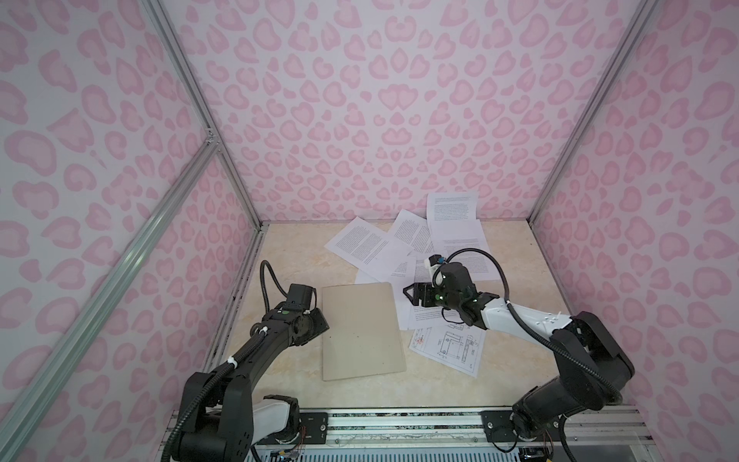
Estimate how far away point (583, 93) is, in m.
0.872
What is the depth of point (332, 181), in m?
1.116
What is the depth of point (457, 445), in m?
0.727
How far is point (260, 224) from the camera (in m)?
1.255
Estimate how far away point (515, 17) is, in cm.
74.5
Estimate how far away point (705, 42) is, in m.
0.606
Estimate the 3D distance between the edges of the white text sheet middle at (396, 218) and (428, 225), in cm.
14.0
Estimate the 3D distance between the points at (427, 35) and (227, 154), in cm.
74.0
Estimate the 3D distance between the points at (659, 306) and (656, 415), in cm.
27.3
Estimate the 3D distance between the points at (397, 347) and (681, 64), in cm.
98.5
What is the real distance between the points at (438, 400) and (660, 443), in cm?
54.5
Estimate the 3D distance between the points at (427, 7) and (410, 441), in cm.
110.2
